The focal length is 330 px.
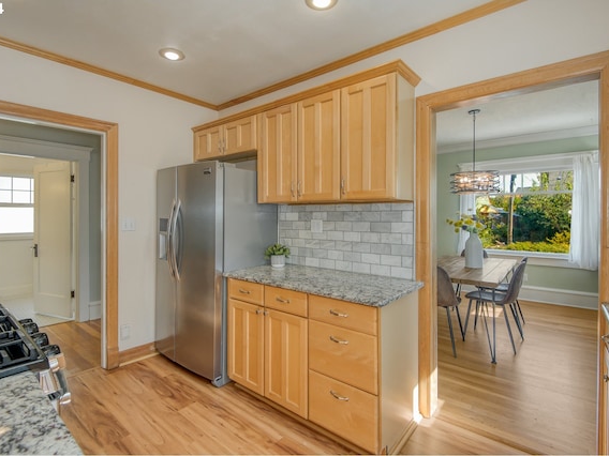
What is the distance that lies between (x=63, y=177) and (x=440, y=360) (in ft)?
15.9

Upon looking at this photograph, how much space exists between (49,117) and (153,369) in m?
2.16

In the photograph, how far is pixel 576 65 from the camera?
65.9 inches

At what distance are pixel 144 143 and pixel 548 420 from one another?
12.2ft

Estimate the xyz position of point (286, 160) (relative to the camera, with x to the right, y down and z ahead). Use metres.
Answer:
(-0.14, -0.51, 2.46)

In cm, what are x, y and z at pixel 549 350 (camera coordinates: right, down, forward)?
(239, 120, 324)

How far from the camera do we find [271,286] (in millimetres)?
2168

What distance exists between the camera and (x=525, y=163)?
5.11 metres

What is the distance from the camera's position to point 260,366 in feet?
7.37

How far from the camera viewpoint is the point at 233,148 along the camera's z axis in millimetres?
2849

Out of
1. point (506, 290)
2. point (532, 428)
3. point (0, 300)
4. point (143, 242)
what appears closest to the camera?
point (532, 428)

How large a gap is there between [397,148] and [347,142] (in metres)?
0.33

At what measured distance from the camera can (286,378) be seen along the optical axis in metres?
2.08

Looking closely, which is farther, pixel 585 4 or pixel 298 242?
pixel 298 242

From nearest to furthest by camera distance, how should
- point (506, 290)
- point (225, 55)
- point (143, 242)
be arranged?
point (225, 55)
point (143, 242)
point (506, 290)

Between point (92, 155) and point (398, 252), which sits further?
point (92, 155)

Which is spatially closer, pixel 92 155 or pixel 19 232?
pixel 92 155

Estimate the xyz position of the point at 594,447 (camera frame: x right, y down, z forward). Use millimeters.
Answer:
(1615, 1229, 1852)

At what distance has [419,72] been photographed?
217 centimetres

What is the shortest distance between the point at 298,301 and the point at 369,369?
1.86ft

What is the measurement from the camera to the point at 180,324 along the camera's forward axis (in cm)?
273

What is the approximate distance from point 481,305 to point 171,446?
3.42m

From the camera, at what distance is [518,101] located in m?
3.57
